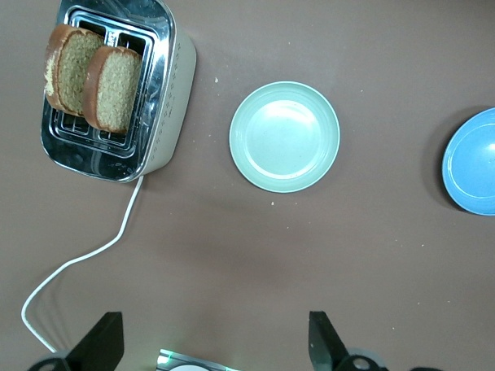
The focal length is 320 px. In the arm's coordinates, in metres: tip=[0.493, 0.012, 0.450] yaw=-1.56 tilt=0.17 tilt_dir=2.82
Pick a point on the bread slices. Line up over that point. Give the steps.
Bread slices: at (120, 89)
Spot straight below the gripper: (244, 175)
Gap right in the image: about -0.150 m
Gap up in the image: about 0.142 m
Image right, in the arm's axes = (cos(yaw), sin(yaw)) = (cos(-1.56), sin(-1.56)) = (0.011, -1.000)
Image up, in the arm's axes = (-sin(yaw), cos(yaw)) = (1.000, 0.011)
Move = gap right * image right + gap up * image up = -0.150 * (0.011, -1.000) + 0.142 * (1.000, 0.011) = (0.140, 0.152) m
Target = tip + move = (0.493, 0.012) + (0.140, 0.152) = (0.633, 0.164) m
Distance to move = sqrt(0.140^2 + 0.152^2) = 0.207 m
Lined up already (within 0.02 m)? 0.207 >= 0.02, so no
